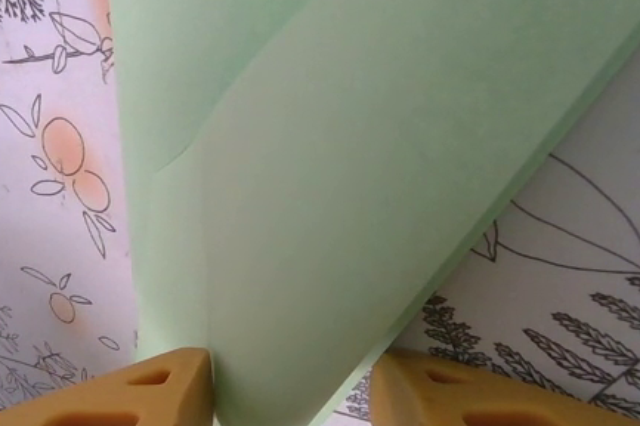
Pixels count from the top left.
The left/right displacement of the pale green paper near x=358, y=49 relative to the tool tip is 7 mm right.
